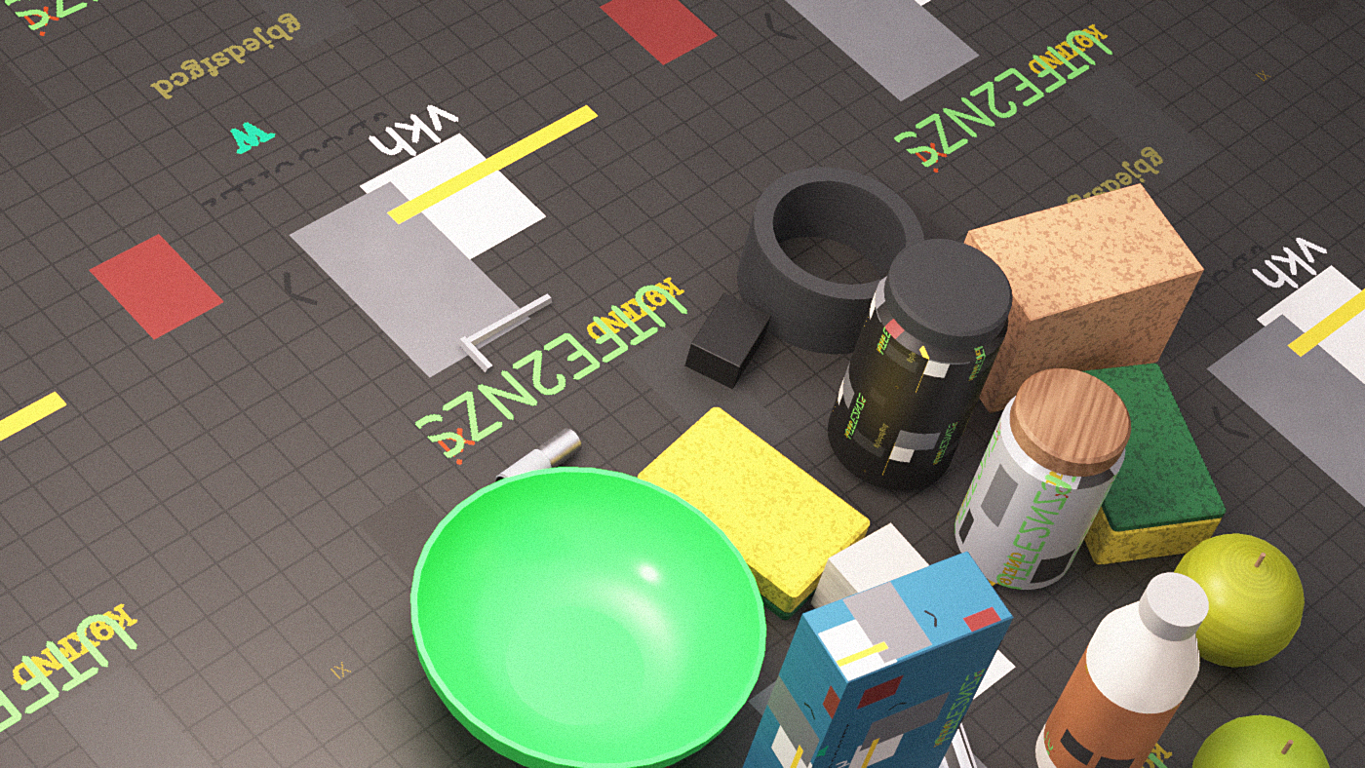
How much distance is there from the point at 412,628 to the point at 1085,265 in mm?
432

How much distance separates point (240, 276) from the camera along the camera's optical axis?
148.8 centimetres

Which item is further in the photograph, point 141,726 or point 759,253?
point 759,253

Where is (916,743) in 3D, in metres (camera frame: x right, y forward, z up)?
(0.108, 1.273, -0.167)

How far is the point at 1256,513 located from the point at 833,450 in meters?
0.241

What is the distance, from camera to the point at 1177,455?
1480 millimetres

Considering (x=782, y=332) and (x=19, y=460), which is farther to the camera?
(x=782, y=332)

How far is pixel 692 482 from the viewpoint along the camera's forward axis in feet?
4.678

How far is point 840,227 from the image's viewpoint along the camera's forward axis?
1574 millimetres

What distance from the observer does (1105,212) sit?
151.9 centimetres

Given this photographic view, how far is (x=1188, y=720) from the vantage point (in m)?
1.420

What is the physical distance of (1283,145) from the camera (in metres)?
1.703

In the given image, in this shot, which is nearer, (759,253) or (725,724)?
(725,724)

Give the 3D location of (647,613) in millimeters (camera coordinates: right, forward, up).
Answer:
(-18, 1393, -117)

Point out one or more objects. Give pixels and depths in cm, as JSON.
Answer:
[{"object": "battery", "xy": [546, 454], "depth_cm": 143.3}]

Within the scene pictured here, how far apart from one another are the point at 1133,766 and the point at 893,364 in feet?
0.769

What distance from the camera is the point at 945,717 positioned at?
1.267 meters

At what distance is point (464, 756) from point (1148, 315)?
465 millimetres
